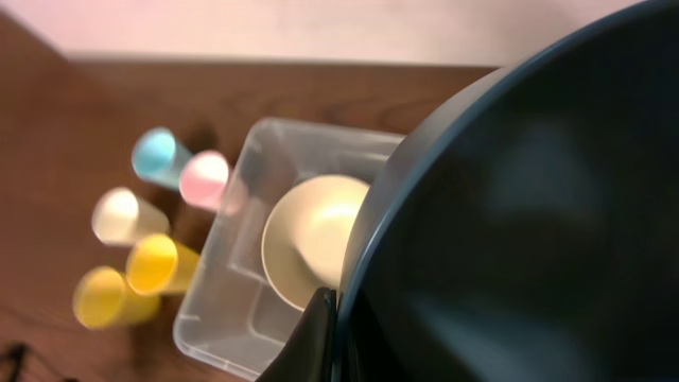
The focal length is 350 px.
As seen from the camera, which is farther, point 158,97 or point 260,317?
point 158,97

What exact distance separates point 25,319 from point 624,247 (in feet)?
2.656

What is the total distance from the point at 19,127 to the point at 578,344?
1061 mm

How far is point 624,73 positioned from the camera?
4.22 inches

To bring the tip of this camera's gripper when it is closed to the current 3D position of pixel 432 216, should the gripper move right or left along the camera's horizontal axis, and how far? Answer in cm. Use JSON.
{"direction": "right", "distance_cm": 3.6}

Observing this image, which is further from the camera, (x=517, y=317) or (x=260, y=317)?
(x=260, y=317)

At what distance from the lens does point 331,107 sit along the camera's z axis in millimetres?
568

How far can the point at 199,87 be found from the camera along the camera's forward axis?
0.669 metres

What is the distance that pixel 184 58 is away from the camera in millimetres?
710

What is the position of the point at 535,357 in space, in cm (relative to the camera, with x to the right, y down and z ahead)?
(8.1, 6.8, 13.9)

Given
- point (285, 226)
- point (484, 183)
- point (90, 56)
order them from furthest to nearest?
point (90, 56)
point (285, 226)
point (484, 183)

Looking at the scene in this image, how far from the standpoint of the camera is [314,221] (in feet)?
1.580

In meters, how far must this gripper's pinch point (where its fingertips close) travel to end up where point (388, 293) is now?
0.036

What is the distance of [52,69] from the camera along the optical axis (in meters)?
0.825

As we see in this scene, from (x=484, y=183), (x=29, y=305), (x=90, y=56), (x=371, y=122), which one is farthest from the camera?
(x=90, y=56)

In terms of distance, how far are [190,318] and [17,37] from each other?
3.328ft

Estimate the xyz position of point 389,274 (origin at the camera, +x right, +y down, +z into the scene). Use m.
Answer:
(0.019, 0.031, 0.125)

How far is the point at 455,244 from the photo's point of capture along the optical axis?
0.135 metres

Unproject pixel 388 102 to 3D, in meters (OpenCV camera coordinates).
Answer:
(0.083, -0.138, 0.544)

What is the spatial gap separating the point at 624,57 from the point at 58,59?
3.587ft

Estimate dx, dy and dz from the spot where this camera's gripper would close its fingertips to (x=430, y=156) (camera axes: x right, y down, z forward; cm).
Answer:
(1.9, -4.2, -2.5)

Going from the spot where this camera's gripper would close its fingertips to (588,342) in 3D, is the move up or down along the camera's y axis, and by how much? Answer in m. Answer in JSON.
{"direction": "down", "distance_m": 0.028}

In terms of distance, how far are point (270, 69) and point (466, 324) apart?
0.594m

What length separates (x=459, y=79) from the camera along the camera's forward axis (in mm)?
527

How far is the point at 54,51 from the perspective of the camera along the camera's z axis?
0.849 m

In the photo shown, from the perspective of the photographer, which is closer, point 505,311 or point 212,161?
point 505,311

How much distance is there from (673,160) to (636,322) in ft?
0.216
